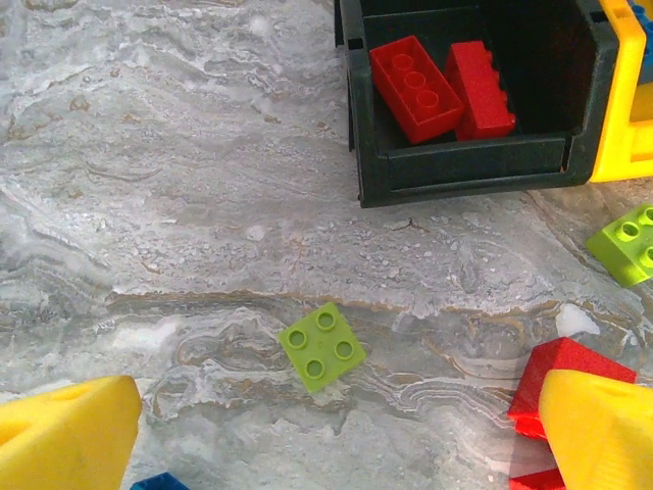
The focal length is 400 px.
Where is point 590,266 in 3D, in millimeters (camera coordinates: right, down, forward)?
(143, 12, 219)

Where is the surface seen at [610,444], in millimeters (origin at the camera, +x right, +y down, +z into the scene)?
(50, 35, 70)

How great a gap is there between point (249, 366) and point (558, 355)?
0.15 metres

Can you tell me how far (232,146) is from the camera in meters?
0.26

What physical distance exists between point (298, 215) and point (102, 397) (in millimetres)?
167

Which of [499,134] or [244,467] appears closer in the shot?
[244,467]

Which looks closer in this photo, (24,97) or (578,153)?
(578,153)

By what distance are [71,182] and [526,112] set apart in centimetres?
28.8

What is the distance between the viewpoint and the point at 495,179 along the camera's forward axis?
0.21 metres

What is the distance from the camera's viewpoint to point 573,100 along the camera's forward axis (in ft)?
0.64

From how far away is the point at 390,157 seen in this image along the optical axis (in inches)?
7.76

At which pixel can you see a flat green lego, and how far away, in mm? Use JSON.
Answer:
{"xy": [322, 347], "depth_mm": 190}

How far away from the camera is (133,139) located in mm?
265

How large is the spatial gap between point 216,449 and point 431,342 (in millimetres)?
119

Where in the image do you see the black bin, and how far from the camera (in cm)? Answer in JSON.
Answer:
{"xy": [459, 168], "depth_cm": 20.3}

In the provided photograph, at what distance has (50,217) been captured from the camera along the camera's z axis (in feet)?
0.81

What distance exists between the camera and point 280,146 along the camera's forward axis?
0.845 ft

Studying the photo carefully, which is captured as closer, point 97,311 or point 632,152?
point 632,152

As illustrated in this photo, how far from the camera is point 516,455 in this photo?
18.6cm
